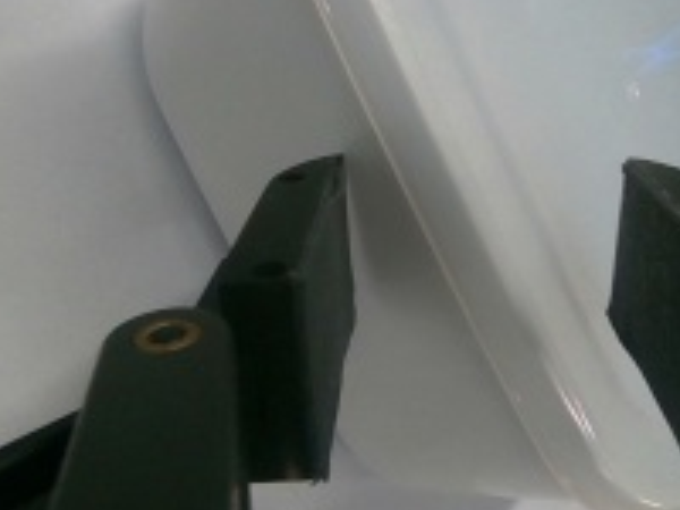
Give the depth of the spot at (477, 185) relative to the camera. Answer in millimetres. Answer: about 92 millimetres
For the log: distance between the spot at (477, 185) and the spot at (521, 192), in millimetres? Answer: about 9 millimetres
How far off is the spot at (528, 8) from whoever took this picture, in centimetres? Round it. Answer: about 10 centimetres
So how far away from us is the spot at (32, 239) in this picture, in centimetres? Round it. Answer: about 12 centimetres
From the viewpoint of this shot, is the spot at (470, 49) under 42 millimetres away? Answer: no
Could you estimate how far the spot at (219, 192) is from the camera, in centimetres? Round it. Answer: about 13 centimetres
